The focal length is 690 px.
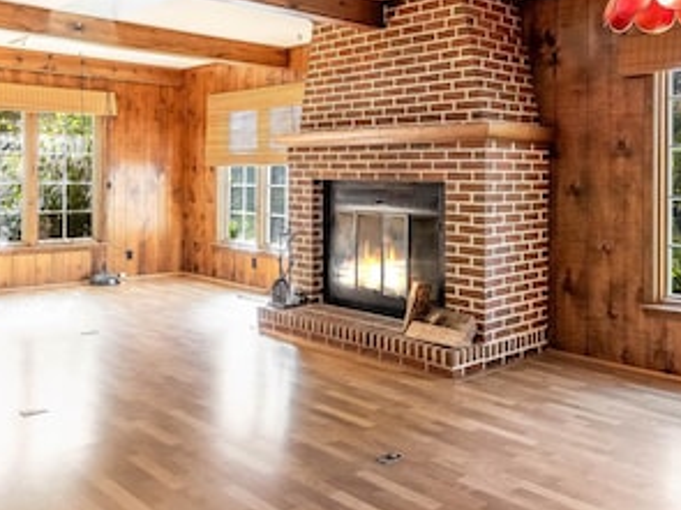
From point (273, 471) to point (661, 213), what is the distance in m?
3.03

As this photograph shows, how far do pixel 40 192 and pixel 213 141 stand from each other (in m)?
2.05

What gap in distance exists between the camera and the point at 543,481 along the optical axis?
301 centimetres

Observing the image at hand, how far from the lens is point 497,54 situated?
15.6 ft

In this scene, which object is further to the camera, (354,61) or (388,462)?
(354,61)

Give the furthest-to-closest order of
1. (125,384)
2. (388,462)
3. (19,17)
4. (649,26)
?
(19,17)
(125,384)
(388,462)
(649,26)

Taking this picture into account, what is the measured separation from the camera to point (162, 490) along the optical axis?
290cm

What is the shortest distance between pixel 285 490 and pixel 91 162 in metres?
6.38

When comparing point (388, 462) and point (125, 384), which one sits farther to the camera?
point (125, 384)

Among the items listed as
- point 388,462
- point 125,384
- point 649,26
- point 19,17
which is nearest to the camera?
point 649,26

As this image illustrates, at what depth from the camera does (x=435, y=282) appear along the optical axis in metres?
4.94

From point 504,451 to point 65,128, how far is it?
21.6 feet

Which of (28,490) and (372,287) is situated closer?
(28,490)

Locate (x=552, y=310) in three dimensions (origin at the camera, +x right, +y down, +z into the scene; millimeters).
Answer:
(1547, 388, 5109)

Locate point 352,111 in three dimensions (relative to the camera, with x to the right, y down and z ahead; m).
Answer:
(0.09, -1.14, 5.40)

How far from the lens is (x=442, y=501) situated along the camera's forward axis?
2818mm

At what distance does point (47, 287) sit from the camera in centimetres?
787

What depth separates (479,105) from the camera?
15.0ft

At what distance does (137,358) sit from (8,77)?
4.34 metres

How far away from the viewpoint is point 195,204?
8855 mm

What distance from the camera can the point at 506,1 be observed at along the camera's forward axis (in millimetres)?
4836

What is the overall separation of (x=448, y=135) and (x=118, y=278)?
16.4ft

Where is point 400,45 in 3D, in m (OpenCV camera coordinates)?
(0.44, -1.55, 5.00)
